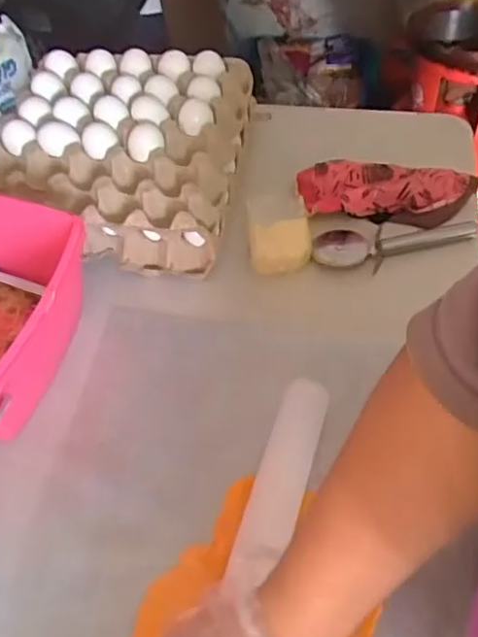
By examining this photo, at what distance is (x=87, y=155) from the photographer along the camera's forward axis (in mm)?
647

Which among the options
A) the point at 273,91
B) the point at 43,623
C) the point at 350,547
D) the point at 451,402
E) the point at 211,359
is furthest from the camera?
the point at 273,91

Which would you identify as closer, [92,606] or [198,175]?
[92,606]

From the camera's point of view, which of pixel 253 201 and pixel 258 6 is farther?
pixel 258 6

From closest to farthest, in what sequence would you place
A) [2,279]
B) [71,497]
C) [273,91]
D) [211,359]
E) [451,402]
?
1. [451,402]
2. [71,497]
3. [211,359]
4. [2,279]
5. [273,91]

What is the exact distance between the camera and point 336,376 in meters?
0.546

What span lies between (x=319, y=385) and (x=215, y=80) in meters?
0.394

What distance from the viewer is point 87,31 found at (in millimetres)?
956

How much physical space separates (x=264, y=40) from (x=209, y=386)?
56.11 inches

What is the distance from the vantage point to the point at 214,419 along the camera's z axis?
0.540 metres

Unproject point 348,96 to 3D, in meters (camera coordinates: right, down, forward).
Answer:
(0.285, -0.580, 1.562)

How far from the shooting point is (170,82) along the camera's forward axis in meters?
0.694

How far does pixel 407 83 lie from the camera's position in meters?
1.329

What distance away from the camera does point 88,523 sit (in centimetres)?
48.4

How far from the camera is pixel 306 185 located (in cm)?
70.4

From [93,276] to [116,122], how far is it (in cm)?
18.2

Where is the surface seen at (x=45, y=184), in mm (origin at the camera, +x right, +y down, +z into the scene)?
(-208, -144, 634)

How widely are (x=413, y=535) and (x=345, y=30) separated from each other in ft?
5.835

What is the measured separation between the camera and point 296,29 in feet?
5.748

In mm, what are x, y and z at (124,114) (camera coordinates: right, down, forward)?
(-131, -235, 682)

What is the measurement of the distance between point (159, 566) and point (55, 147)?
44.6 centimetres

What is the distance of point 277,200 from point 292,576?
1.475 feet
